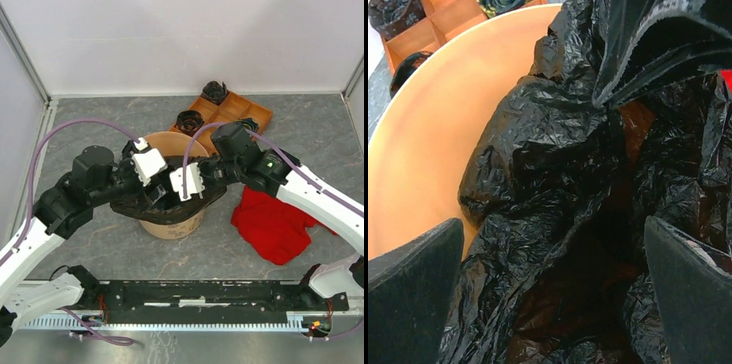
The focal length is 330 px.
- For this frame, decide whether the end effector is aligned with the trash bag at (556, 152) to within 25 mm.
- yes
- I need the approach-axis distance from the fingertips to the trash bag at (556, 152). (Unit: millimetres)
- 58 mm from the fingertips.
